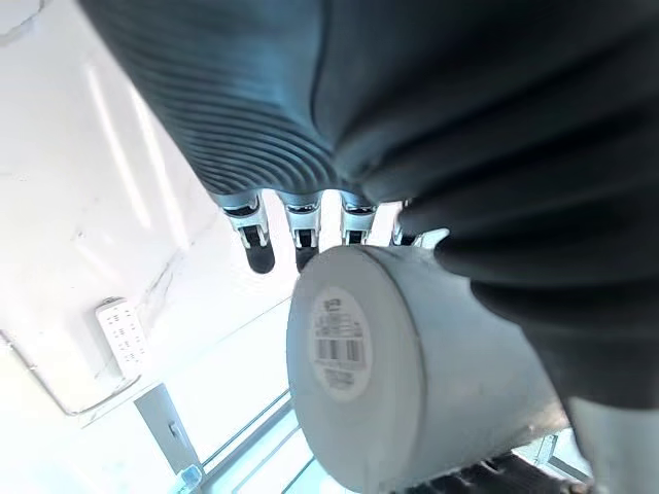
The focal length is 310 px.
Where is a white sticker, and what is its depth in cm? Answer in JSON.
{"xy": [340, 339], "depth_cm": 9.9}
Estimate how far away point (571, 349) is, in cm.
6.1
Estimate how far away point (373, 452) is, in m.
0.086
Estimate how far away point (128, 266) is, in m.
0.583
